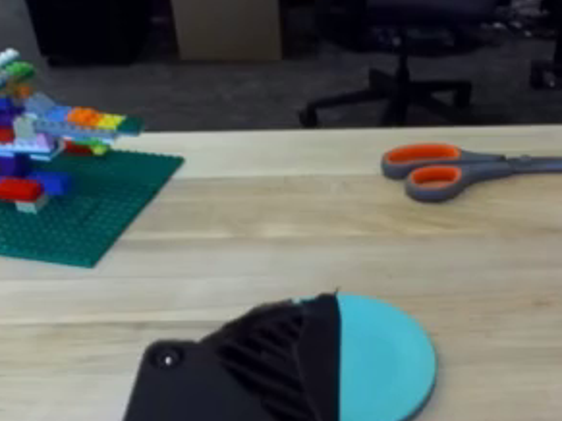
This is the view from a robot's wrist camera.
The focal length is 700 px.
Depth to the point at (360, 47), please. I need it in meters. The depth is 2.291 meters.
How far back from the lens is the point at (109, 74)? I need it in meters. Around 3.278 meters.
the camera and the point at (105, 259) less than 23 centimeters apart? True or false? False.
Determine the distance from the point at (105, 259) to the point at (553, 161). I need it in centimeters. I'd say 36.8 centimeters.
